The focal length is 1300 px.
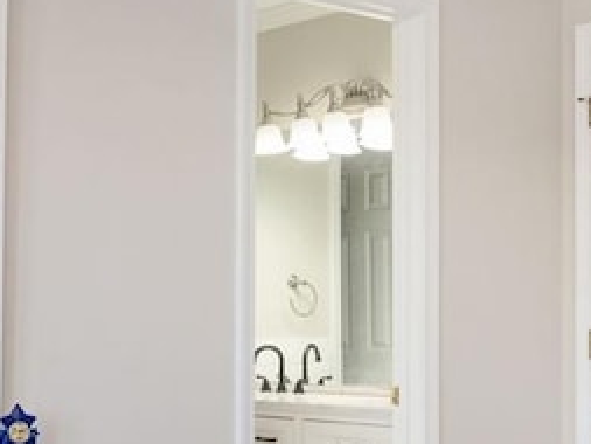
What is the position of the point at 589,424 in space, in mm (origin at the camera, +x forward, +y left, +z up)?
(4215, -975, -669)

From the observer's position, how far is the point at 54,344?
3092 millimetres

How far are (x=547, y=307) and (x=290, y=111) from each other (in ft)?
5.11

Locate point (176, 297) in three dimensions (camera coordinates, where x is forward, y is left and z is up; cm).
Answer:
(333, 30, -19)

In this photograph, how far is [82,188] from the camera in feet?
10.4

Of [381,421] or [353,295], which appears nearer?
[381,421]

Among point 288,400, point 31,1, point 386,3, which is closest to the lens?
point 31,1

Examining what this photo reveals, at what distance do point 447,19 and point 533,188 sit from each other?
645mm

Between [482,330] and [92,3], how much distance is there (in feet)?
5.39

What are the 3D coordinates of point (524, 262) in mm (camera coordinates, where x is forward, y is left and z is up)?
(4241, -756, -134)

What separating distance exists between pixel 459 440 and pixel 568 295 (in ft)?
2.21

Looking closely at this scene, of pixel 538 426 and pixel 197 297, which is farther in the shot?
pixel 538 426

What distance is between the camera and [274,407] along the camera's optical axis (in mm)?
4679

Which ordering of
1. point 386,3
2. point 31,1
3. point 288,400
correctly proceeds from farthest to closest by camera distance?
point 288,400, point 386,3, point 31,1

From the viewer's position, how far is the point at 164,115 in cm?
335

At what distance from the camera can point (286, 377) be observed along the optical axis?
527 cm

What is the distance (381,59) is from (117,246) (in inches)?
80.5

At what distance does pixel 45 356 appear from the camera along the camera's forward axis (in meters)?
3.07

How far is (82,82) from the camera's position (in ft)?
10.5

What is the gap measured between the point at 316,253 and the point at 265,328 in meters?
0.40

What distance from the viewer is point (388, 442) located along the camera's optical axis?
13.8ft

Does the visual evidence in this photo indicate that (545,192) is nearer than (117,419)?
No

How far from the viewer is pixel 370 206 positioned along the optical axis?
5.11 m
